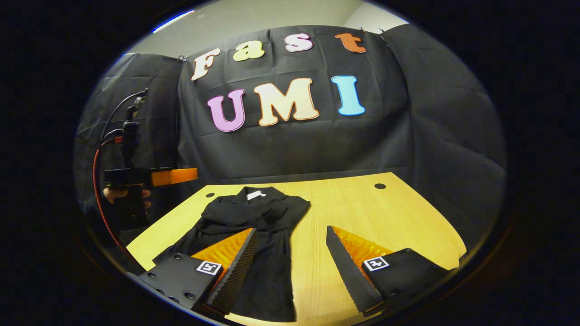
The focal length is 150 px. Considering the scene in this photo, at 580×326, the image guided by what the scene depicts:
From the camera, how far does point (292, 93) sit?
2.506ft

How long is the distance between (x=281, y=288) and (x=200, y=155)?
1107 mm

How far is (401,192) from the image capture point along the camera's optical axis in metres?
0.457

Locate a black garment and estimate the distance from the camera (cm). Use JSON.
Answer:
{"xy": [270, 253], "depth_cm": 32.1}

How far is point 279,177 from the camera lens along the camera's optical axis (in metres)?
0.974

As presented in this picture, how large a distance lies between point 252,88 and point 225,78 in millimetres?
263

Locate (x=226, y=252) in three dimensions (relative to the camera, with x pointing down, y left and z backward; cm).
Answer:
(6.6, 4.7, -9.5)

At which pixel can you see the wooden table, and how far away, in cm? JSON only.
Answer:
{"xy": [376, 217], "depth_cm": 37.1}

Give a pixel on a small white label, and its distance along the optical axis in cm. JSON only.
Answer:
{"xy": [254, 195], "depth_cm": 67.7}

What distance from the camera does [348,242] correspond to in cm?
10.7

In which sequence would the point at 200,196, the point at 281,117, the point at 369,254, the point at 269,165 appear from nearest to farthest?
the point at 369,254 < the point at 200,196 < the point at 281,117 < the point at 269,165

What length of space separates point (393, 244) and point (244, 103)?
106.4 cm

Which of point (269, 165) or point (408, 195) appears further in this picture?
point (269, 165)

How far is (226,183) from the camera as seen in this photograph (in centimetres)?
105.0

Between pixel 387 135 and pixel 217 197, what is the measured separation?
104.8cm

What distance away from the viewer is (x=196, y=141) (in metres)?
0.961

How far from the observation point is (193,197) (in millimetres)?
708

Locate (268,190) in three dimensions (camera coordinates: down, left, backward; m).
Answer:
(0.071, 0.089, -0.695)

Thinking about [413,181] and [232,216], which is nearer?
[232,216]

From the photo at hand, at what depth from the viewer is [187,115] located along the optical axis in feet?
2.837
